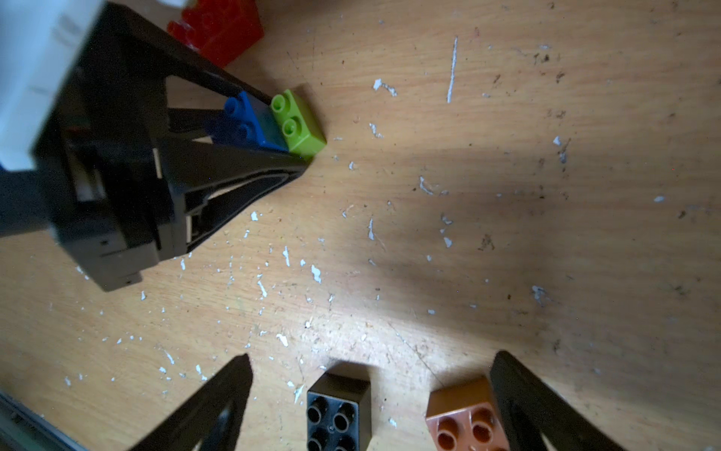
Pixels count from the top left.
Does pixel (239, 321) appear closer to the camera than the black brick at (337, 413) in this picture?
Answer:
no
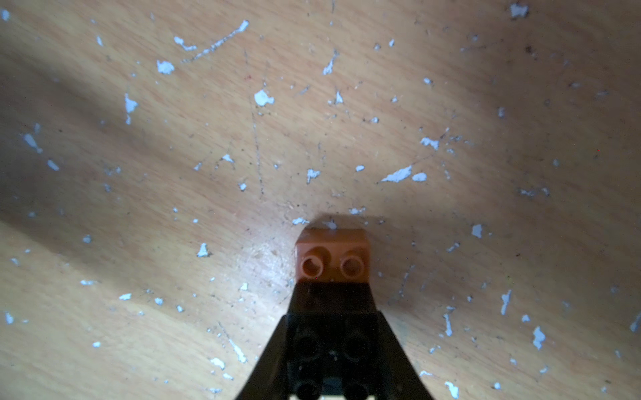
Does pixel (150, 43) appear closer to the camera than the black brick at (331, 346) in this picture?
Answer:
no
